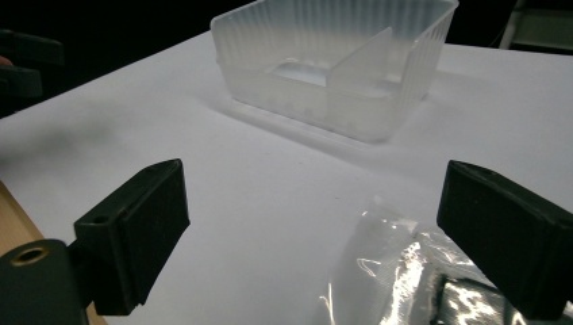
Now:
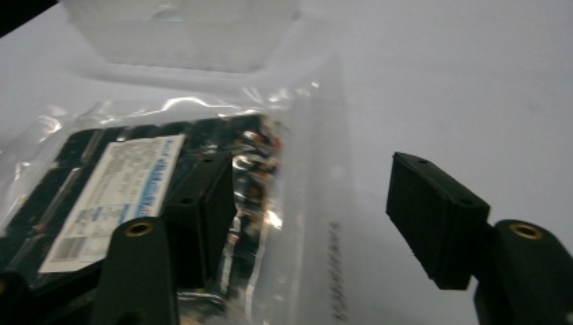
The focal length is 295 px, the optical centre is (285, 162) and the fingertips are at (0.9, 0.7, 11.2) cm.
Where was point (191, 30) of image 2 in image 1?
[328, 95]
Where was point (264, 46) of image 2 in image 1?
[394, 123]
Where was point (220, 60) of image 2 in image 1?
[347, 126]
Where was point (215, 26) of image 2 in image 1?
[356, 98]
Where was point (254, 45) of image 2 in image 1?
[387, 122]
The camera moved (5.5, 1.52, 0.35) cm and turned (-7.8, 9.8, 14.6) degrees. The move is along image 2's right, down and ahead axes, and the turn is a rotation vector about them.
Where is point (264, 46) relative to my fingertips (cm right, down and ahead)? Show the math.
Same point in image 1: (394, 123)
Lens distortion: small
With the camera's turn undone = (394, 123) rotated by (7.8, -9.8, -14.6) degrees = (325, 64)
Parallax in x = 325 - 264 = 61 px
Pixels from centre = 325 - 285 = 40 px
Depth = (focal length * move right - pixels from centre * move ahead) / parallax = (295 * 5.5 - 40 * 0.35) / 61 = (1622.5 - 14) / 61 = 1608.5 / 61 = 26.4 cm
Right of the camera = (x - centre x) * depth / focal length = (264 - 285) * 26.4 / 295 = -1.9 cm
Down from the camera = (y - centre y) * depth / focal length = (46 - 162) * 26.4 / 295 = -10.4 cm
Offset = (right, down, depth) - fingertips = (-1.9, -10.4, 26.4) - (0.9, 0.7, 11.2) = (-2.8, -11.1, 15.2) cm
If I closed now, would that point be between the fingertips? no
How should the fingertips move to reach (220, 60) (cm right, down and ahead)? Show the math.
Same point in image 1: (347, 126)
Lens distortion: small
With the camera's turn undone = (347, 126) rotated by (7.8, -9.8, -14.6) degrees = (281, 77)
Parallax in x = 281 - 220 = 61 px
Pixels from centre = 281 - 285 = -4 px
Depth = (focal length * move right - pixels from centre * move ahead) / parallax = (295 * 5.5 - (-4) * 0.35) / 61 = (1622.5 - (-1.4)) / 61 = 1623.9 / 61 = 26.6 cm
Right of the camera = (x - centre x) * depth / focal length = (220 - 285) * 26.6 / 295 = -5.9 cm
Down from the camera = (y - centre y) * depth / focal length = (60 - 162) * 26.6 / 295 = -9.2 cm
Offset = (right, down, depth) - fingertips = (-5.9, -9.2, 26.6) - (0.9, 0.7, 11.2) = (-6.8, -9.9, 15.4) cm
If I closed now, would that point be between the fingertips? no
